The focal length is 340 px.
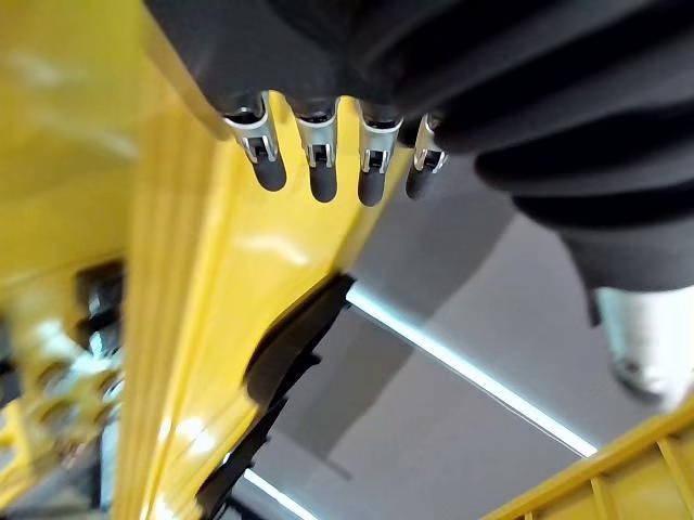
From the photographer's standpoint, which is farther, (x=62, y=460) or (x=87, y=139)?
(x=62, y=460)

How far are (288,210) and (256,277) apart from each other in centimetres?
6.5

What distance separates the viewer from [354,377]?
120.9 cm

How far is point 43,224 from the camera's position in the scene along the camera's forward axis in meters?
0.60

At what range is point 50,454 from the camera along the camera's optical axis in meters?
0.95

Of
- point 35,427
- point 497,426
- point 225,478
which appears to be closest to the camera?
point 225,478

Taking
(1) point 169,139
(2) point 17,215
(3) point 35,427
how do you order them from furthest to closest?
(3) point 35,427, (2) point 17,215, (1) point 169,139

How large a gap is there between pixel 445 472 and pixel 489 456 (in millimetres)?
199

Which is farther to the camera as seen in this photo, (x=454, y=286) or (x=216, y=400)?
(x=454, y=286)

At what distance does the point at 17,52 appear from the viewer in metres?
0.43

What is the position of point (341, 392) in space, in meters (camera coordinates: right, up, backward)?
(-0.050, -0.430, -1.264)

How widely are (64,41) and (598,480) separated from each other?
0.91 meters

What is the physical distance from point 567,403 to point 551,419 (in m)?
0.08

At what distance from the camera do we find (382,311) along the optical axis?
41.32 inches

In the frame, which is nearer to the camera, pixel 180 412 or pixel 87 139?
pixel 180 412

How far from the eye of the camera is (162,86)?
0.16 metres

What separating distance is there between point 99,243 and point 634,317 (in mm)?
907

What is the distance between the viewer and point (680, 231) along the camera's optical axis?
3.76 inches

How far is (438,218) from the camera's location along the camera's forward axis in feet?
2.85

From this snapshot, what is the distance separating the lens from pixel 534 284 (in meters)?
0.87

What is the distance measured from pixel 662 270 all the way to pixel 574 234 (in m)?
0.03

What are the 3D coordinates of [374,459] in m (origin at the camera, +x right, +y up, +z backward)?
(0.083, -0.736, -1.366)

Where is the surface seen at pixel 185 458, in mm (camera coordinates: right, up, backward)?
(-216, -232, -434)
